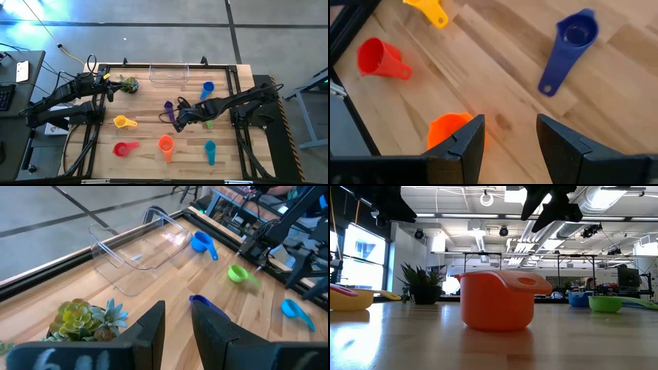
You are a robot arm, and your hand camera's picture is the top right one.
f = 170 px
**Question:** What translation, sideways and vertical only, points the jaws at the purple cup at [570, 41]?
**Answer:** 0.102 m to the right and 0.040 m up

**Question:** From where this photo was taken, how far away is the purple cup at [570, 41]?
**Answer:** 0.252 m

